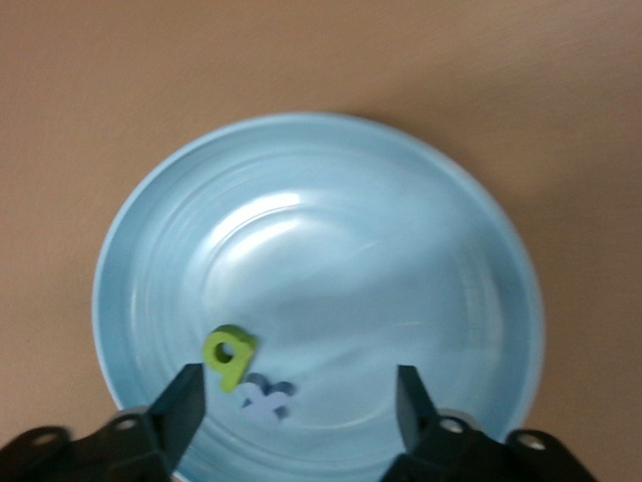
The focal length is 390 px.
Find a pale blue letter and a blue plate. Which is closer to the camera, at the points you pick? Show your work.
Pale blue letter: pixel (265, 400), depth ≈ 19.8 cm
Blue plate: pixel (451, 252), depth ≈ 17.3 cm
Comparison: 17.3 < 19.8
Closer to the camera: blue plate
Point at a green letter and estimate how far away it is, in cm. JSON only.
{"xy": [231, 354], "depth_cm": 20.0}
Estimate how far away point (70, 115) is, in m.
0.189
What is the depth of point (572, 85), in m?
0.161
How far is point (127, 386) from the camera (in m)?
0.192
